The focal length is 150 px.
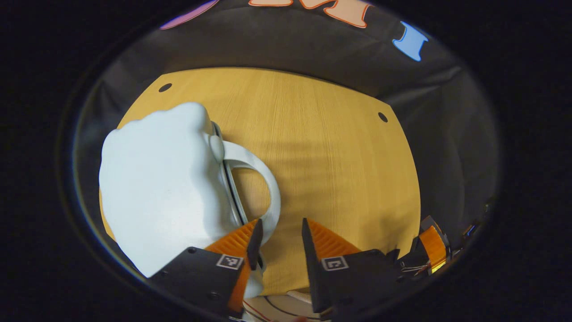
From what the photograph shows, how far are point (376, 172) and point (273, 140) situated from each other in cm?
29.1

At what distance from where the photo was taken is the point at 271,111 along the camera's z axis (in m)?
0.335

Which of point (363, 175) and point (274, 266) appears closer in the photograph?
point (274, 266)

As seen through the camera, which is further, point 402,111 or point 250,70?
point 402,111

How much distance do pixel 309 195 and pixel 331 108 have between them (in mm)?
300

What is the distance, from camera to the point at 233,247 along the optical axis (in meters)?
0.078

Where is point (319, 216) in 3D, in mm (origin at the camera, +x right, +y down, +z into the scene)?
(65, 117, 261)

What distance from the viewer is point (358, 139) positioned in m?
0.366

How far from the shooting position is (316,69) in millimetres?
405

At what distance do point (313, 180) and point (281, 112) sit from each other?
0.206m

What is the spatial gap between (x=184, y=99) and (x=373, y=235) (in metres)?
0.660

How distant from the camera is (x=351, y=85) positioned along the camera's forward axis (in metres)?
0.454

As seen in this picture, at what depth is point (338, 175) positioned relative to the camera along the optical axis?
0.306m

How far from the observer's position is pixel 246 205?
0.237 metres

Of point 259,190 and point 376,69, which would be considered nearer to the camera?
point 259,190

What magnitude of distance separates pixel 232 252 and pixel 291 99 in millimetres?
404

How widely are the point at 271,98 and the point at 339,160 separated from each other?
258 mm

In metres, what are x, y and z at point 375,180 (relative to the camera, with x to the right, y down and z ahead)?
(0.236, 0.048, 0.326)

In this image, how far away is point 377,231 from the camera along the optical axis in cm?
27.2

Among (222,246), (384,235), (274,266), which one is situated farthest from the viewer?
(384,235)

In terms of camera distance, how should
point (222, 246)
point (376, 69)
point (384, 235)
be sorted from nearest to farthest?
point (222, 246) → point (384, 235) → point (376, 69)

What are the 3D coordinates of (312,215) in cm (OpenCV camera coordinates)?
(5.0, 11.4, 25.8)

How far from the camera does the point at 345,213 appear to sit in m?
0.275
